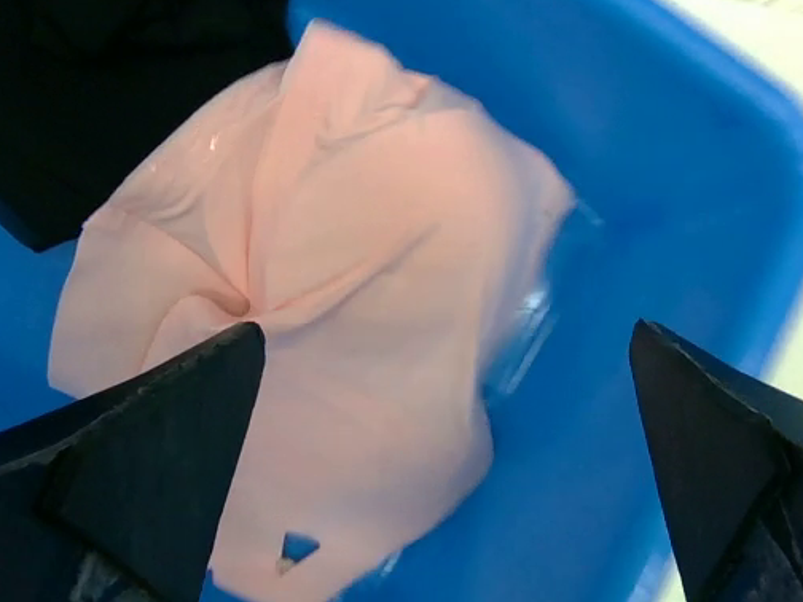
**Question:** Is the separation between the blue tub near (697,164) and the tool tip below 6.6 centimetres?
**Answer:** No

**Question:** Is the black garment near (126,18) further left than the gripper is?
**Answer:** Yes

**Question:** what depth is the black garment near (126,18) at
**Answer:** 26.0 centimetres

